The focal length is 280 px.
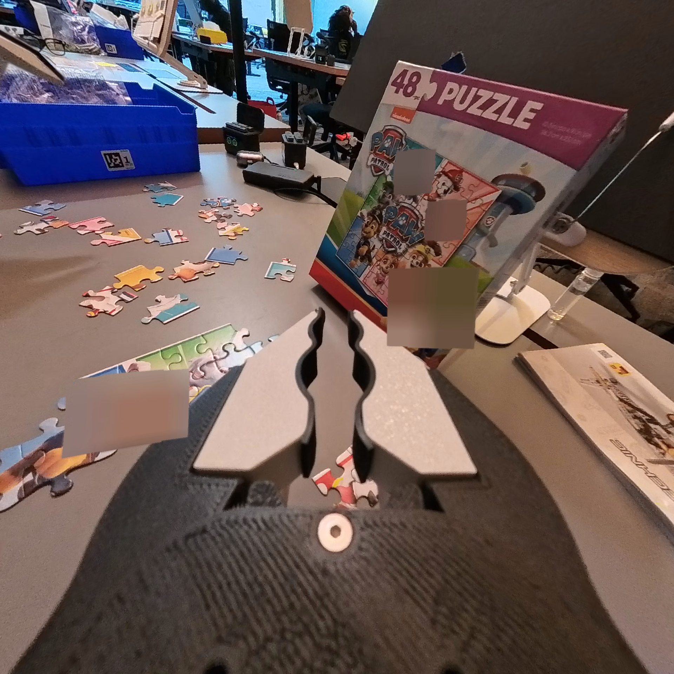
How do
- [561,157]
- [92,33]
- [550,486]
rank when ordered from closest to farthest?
[561,157] → [550,486] → [92,33]

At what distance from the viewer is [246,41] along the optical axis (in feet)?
10.92

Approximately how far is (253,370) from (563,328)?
0.42 m

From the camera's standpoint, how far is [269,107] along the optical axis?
132.08 inches

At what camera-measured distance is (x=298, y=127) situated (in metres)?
3.15

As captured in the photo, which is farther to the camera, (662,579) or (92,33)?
(92,33)

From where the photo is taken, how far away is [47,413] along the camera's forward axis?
0.21m

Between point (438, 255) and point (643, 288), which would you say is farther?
point (643, 288)

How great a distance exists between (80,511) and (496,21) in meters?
0.49

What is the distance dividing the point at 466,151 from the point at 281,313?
0.22m

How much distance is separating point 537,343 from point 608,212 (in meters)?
0.17

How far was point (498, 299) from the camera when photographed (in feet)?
1.25

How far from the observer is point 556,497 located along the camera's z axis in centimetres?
21.3

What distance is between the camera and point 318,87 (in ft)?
6.94

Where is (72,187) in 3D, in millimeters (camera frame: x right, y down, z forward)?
(-418, -236, 447)

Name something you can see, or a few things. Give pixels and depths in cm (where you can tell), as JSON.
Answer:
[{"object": "booklet", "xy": [601, 412], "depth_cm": 26.9}, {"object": "black power brick", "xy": [277, 175], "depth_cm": 53.2}, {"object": "blue bin", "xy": [98, 138], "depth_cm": 44.1}, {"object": "puzzle box", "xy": [474, 189]}]

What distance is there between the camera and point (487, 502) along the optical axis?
0.191ft

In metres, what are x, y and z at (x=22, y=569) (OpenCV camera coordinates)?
(-0.167, 0.123, 0.150)
